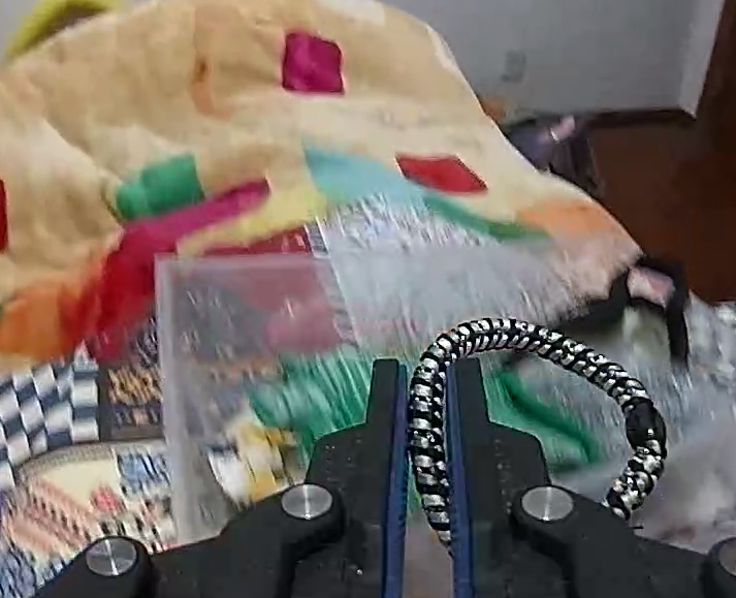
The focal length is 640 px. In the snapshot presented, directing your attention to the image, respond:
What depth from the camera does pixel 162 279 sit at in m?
0.264

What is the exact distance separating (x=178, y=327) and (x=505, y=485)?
7.32 inches

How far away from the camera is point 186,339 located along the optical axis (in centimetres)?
29.9

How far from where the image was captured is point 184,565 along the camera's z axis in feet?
0.253

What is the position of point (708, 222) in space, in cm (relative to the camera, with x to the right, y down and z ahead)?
(103.0, -21.2, 172.0)

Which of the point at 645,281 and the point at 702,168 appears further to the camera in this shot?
the point at 702,168

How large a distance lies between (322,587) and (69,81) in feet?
2.576

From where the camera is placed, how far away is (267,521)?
0.079 metres

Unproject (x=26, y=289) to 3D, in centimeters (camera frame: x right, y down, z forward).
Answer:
(-33.7, 0.0, 56.2)

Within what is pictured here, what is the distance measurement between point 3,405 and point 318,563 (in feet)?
1.060

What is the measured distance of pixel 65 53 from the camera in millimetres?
716

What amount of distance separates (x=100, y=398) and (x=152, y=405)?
29 mm

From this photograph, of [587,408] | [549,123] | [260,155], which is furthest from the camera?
[549,123]

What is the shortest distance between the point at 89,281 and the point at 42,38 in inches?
44.18

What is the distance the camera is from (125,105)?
0.700 metres

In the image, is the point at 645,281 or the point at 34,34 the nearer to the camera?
the point at 645,281

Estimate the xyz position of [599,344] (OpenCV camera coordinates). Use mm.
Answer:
(103, 22, 272)

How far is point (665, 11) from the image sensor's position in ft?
6.385

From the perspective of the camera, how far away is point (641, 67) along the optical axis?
2068mm

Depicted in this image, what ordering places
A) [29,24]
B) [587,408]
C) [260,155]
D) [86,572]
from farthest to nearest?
[29,24] → [260,155] → [587,408] → [86,572]

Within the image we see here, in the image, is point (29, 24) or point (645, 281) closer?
point (645, 281)

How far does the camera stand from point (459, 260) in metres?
0.344

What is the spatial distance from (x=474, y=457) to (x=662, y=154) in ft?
7.615
